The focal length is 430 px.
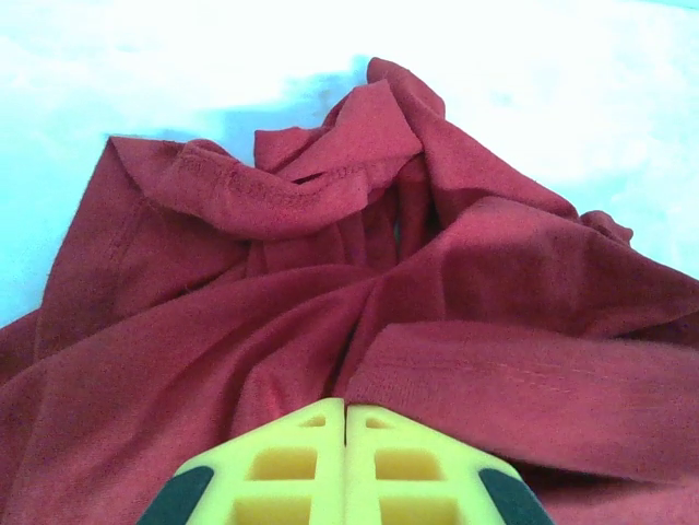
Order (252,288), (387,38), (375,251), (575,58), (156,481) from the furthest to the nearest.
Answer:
(575,58)
(387,38)
(375,251)
(252,288)
(156,481)

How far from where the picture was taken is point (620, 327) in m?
0.216

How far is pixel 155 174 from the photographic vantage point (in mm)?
179

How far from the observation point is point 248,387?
0.141 meters

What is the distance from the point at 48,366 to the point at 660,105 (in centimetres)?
46.5

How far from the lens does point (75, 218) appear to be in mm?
174

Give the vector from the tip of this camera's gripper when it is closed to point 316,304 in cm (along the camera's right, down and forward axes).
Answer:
(-1.1, -2.0, 6.8)

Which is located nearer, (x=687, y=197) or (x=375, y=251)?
(x=375, y=251)

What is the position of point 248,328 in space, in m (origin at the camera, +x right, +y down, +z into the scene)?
(-0.035, 0.023, 0.160)

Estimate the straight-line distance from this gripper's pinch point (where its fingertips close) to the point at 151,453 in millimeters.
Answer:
79

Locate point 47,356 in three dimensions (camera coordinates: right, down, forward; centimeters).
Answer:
(-10.8, 3.3, 15.6)

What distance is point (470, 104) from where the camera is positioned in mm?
276

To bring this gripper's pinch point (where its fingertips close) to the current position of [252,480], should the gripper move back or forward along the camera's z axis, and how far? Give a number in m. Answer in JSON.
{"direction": "back", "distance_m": 0.032}

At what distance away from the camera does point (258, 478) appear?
0.070 metres

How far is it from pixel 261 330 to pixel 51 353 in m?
0.078

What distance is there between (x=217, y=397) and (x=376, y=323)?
63 mm

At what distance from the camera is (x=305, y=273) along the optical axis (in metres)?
0.172

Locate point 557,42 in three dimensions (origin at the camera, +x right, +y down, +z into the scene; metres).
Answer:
(0.164, -0.171, 0.324)

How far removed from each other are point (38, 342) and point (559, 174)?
0.314 metres

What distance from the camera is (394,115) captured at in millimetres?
200

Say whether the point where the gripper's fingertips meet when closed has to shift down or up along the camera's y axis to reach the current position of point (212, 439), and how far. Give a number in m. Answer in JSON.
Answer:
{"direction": "down", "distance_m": 0.023}

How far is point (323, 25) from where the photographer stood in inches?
9.53

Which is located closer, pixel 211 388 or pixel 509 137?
pixel 211 388

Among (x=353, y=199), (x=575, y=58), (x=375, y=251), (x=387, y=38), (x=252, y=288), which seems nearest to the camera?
(x=252, y=288)

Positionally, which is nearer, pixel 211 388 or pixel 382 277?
pixel 211 388

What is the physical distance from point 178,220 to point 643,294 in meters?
0.229

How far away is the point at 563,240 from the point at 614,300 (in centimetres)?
4.5
